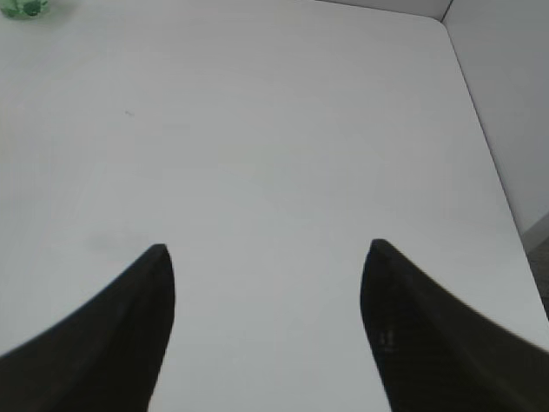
- camera range gap the point at <356, 80> over the point at <499, 383> (inches): 18.7
- far object the point at <344, 55> vs the point at <389, 234>: point at <344, 55>
- distance the point at <389, 234> to the bare bench at <283, 127> (inches): 6.5
- the bare bench at <283, 127> distance from viewpoint (inches): 18.9
- distance the point at <11, 11> to the point at <356, 80> (inches): 17.0
